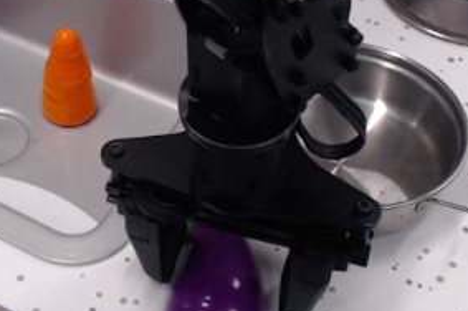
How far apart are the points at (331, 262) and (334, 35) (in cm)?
9.7
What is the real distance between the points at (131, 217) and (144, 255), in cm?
2.6
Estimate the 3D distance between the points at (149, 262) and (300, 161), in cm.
7.6
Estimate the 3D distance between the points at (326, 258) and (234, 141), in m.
0.069
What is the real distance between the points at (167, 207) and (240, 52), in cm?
10.4
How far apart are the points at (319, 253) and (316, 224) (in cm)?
1.1
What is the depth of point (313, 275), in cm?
36.5
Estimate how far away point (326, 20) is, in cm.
29.2
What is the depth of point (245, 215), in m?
0.374
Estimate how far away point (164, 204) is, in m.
0.380
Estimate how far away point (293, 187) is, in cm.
35.9
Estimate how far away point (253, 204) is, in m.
0.351
